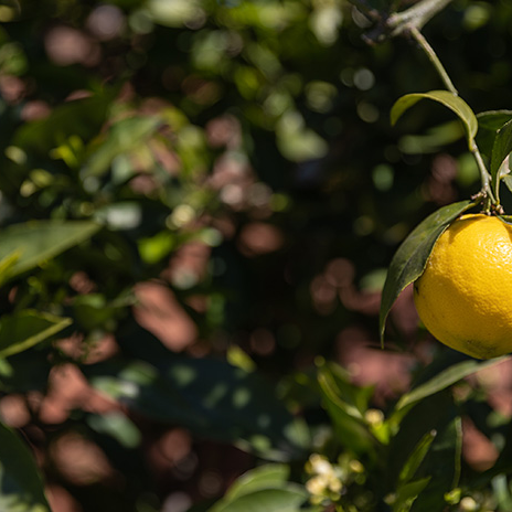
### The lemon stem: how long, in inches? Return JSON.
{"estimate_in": 3.9}

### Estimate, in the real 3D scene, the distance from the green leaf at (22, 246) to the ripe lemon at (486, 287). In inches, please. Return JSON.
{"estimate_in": 11.2}

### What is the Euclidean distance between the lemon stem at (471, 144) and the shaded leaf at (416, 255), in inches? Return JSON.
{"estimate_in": 2.4}

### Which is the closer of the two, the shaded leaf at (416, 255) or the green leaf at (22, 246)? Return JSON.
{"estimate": "shaded leaf"}

